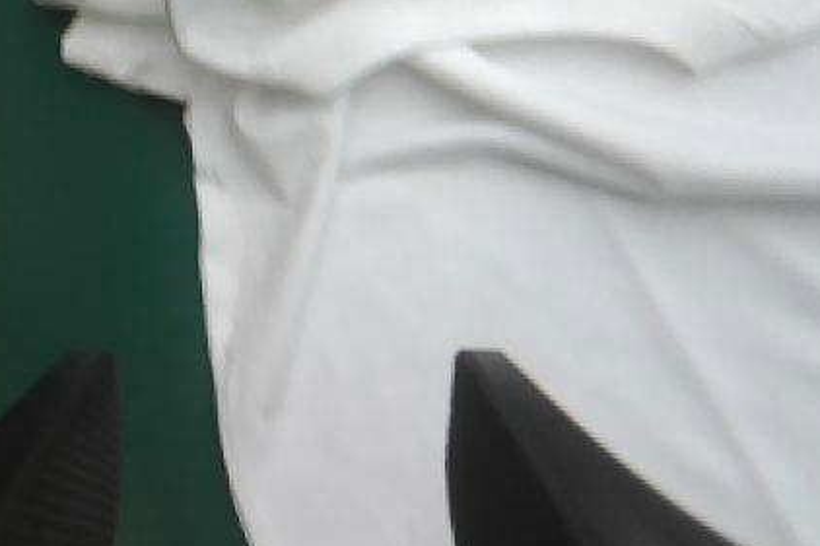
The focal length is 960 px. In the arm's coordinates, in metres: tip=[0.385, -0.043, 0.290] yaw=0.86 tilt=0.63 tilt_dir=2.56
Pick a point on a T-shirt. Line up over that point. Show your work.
T-shirt: pixel (541, 72)
Going straight down, the gripper lands at: (351, 418)
Offset right in the image ≈ 0.073 m
Offset up in the image ≈ 0.117 m
Image right, in the arm's axes = (cos(yaw), sin(yaw)) = (cos(0.86), sin(0.86)) = (0.652, 0.758)
Image up, in the arm's axes = (-sin(yaw), cos(yaw)) = (-0.758, 0.652)
Move = offset right * image right + offset up * image up = 0.073 * (0.652, 0.758) + 0.117 * (-0.758, 0.652) = (-0.041, 0.132) m
Target = tip + move = (0.385, -0.043) + (-0.041, 0.132) = (0.344, 0.089) m
Distance to move = sqrt((-0.041)^2 + 0.132^2) = 0.138 m
Lined up before the move (within 0.02 m)? 0.138 >= 0.02, so no
